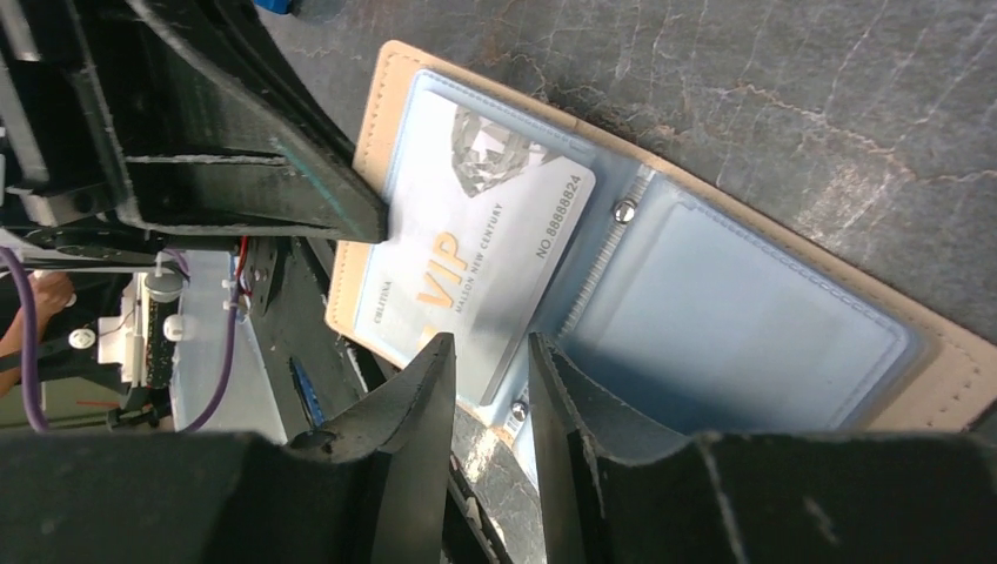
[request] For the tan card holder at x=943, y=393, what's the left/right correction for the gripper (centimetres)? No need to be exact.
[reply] Around 8 centimetres to the right.
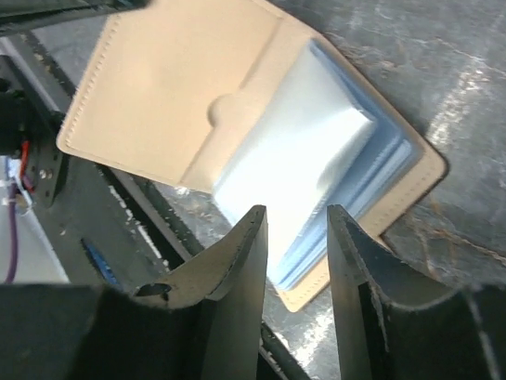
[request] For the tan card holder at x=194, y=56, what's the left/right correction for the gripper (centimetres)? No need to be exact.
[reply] Around 4 centimetres to the left.
